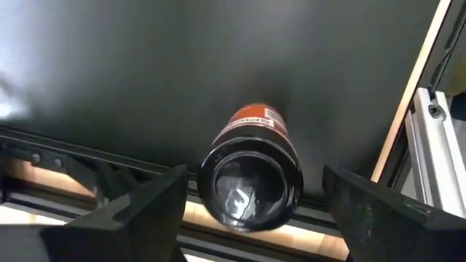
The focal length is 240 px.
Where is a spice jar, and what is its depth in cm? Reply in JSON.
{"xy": [253, 128], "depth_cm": 10.4}
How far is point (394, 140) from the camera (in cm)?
18.7
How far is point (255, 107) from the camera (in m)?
0.168
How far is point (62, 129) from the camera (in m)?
0.215
